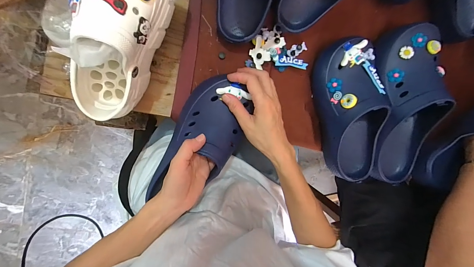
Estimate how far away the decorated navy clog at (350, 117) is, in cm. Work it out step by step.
Edge pixels: (340, 40), (365, 179)
Physical size: about 26.0 cm
Size in the image = sqrt((365 - 340)^2 + (179 - 40)^2) = 141 px
Focal length: about 220 px
Depth = focal length * physical size / size in the image = 220 * 26.0 / 141 = 40.6 cm
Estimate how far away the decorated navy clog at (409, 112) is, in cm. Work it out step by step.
Edge pixels: (412, 23), (407, 179)
Physical size: about 29.6 cm
Size in the image = sqrt((412 - 407)^2 + (179 - 23)^2) = 156 px
Depth = focal length * physical size / size in the image = 220 * 29.6 / 156 = 41.7 cm
